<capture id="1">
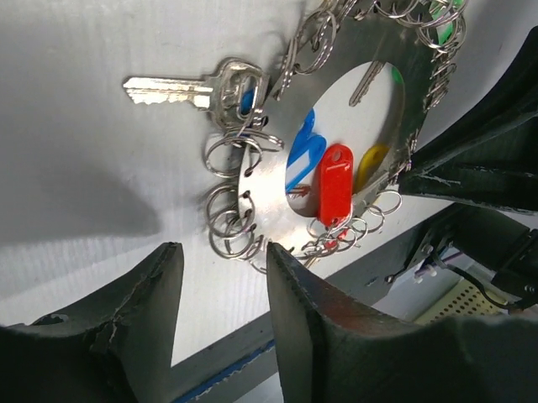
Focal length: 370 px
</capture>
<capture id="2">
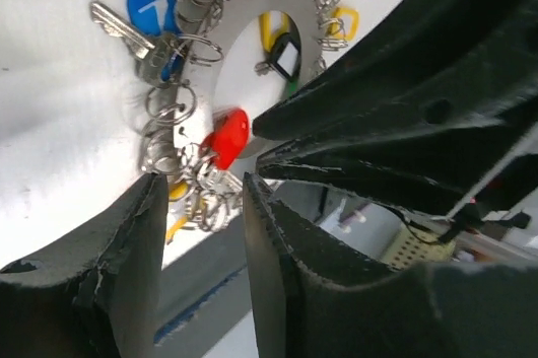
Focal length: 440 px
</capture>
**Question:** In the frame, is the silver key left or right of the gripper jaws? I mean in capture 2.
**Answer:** Left.

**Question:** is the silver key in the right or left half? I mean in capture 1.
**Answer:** Right.

